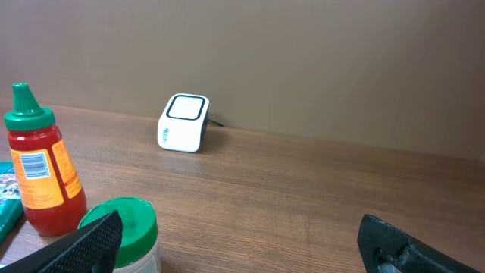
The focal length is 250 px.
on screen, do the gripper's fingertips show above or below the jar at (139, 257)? above
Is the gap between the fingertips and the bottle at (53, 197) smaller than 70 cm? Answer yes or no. yes
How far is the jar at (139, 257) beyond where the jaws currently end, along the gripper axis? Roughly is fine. 7 cm
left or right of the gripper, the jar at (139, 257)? left
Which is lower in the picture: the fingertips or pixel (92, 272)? pixel (92, 272)
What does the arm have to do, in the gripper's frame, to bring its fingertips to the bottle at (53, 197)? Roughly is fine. left 21 cm, down 11 cm and forward 15 cm
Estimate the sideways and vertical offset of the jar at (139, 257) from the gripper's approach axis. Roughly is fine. left 8 cm and down 11 cm
